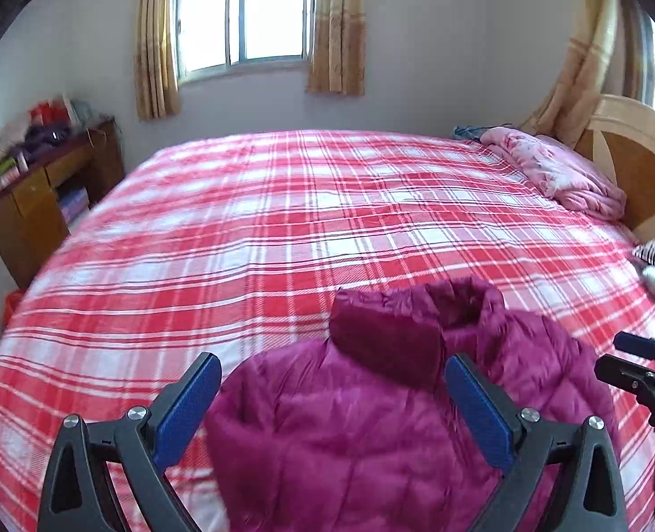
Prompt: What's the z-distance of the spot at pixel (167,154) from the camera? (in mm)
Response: ~1041 millimeters

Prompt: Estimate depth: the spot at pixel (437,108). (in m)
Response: ~1.613 meters

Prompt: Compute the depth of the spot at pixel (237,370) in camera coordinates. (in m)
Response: ~0.240 meters

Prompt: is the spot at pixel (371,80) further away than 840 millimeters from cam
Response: yep

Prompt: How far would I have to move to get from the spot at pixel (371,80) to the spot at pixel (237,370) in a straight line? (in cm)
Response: ~187.4 centimeters

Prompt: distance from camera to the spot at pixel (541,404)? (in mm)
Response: ~194 millimeters

